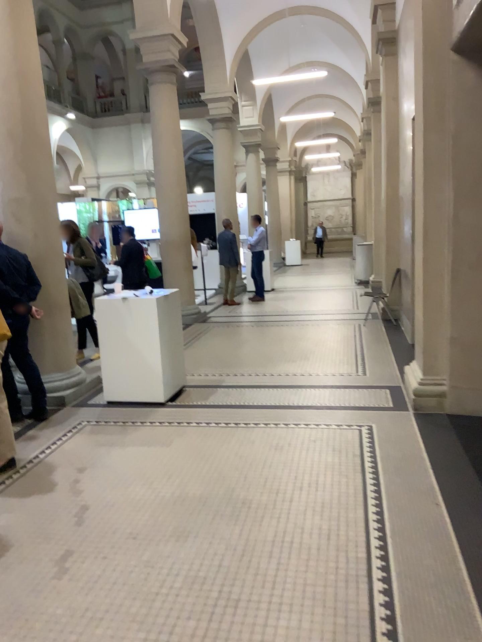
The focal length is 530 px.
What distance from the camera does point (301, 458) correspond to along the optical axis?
356 centimetres

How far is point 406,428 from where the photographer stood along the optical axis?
3932 millimetres

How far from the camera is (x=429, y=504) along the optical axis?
2883 mm

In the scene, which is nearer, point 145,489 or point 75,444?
point 145,489

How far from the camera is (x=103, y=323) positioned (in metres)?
4.89

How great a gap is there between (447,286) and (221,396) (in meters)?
2.19

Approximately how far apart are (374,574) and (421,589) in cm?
20

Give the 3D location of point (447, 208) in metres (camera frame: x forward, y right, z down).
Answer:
(4.02, 1.54, -0.84)

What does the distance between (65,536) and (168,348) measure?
2372mm

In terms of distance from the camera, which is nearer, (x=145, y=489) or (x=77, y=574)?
(x=77, y=574)

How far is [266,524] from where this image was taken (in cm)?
279

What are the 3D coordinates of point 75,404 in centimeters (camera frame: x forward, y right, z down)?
(499, -156, 79)

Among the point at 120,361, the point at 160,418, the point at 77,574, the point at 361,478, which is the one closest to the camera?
the point at 77,574

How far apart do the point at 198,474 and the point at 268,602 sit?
50.9 inches

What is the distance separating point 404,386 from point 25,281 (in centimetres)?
343

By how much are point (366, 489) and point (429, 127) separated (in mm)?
2671

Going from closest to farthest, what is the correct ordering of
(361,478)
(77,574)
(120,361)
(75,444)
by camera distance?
1. (77,574)
2. (361,478)
3. (75,444)
4. (120,361)

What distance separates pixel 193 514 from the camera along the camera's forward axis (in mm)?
2936

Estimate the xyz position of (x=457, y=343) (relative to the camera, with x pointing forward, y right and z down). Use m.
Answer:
(4.11, 1.65, 0.19)

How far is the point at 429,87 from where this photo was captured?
395 cm

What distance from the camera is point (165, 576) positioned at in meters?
2.41

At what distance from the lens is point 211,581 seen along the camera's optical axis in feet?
7.73

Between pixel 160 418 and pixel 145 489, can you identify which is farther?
pixel 160 418
